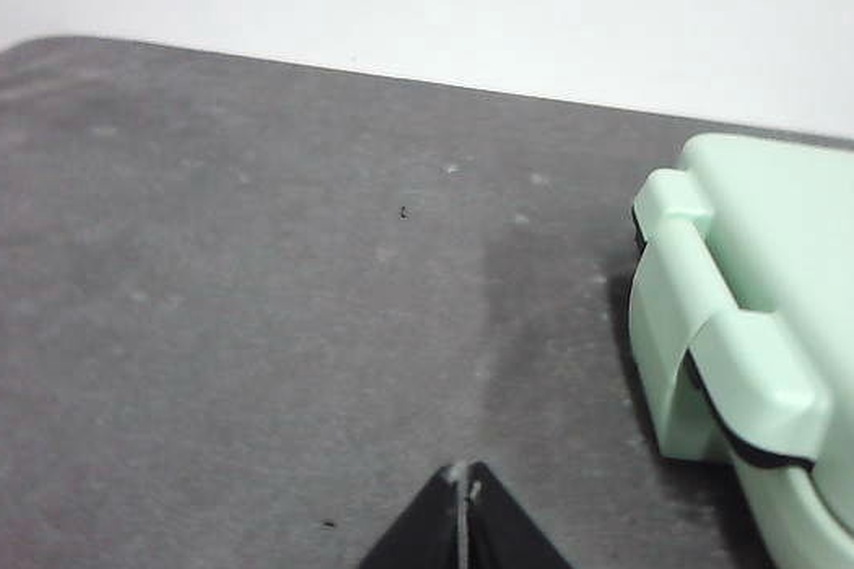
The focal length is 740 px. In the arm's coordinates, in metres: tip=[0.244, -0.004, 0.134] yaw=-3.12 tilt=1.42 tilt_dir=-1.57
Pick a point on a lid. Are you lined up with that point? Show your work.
Lid: at (838, 249)
Where the gripper would land, going straight down: below the image
Gap right in the image: about 0.149 m
Gap up in the image: about 0.170 m
Image right, in the arm's axes = (cos(yaw), sin(yaw)) = (cos(-3.12), sin(-3.12)) = (-1.000, -0.022)
Image up, in the arm's axes = (-sin(yaw), cos(yaw)) = (0.022, -1.000)
Move = gap right * image right + gap up * image up = 0.149 * (-1.000, -0.022) + 0.170 * (0.022, -1.000) = (-0.145, -0.173) m
Target = tip + move = (0.244, -0.004) + (-0.145, -0.173) = (0.099, -0.177) m
Distance to move = sqrt((-0.145)^2 + (-0.173)^2) = 0.226 m
Lined up (within 0.02 m)? 0.226 >= 0.02, so no
